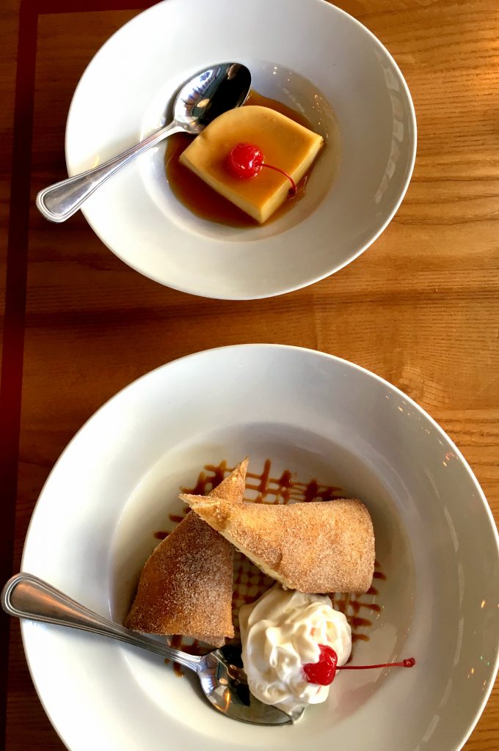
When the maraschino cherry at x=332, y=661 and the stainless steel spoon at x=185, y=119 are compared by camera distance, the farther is the stainless steel spoon.
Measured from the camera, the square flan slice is 56.6 cm away.
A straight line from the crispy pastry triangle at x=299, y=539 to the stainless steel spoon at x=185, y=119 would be 27.5 cm long.
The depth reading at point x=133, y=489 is 51.6 cm.
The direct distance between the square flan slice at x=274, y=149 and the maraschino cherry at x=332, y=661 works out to 31.2 cm.
